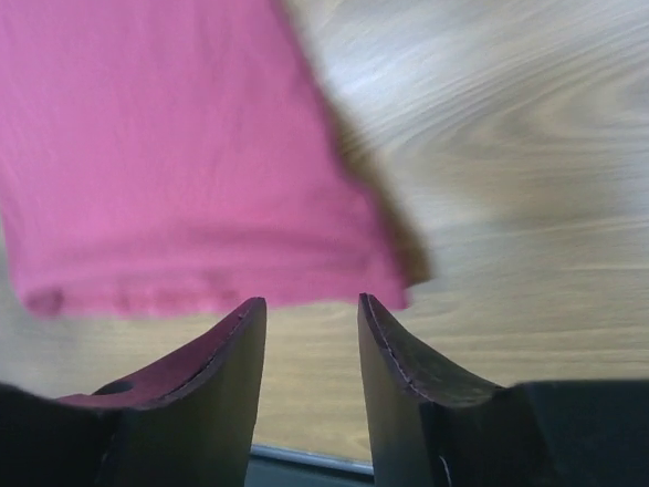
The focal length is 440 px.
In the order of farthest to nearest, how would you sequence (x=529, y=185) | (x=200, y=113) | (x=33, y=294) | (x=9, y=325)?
(x=9, y=325) → (x=33, y=294) → (x=200, y=113) → (x=529, y=185)

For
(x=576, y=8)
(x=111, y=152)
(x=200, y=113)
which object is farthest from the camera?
(x=111, y=152)

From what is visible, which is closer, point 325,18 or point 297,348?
point 325,18

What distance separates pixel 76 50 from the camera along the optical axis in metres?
0.28

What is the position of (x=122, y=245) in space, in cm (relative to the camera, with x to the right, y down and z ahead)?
(-15.7, 0.1, 33.9)

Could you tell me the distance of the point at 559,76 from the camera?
0.514 feet

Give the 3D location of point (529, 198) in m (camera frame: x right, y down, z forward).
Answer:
(0.083, -0.018, 0.177)

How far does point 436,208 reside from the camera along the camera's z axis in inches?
7.83

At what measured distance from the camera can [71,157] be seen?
33.0cm

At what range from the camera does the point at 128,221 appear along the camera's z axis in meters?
0.32

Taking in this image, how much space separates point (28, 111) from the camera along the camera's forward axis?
33.5 centimetres

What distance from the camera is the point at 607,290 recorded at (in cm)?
17.5

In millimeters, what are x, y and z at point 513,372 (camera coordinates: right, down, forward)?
(92, 63, 210)

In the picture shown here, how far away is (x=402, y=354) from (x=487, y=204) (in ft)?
0.38

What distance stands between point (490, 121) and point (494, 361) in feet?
0.38

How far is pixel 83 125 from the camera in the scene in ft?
1.01

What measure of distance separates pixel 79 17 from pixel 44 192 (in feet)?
0.54

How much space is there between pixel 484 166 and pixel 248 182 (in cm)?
12.9

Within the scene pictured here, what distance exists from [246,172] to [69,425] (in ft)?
0.70

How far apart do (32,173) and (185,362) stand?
0.36 metres

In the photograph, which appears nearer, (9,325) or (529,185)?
(529,185)

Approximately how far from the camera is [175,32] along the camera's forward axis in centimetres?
23.6
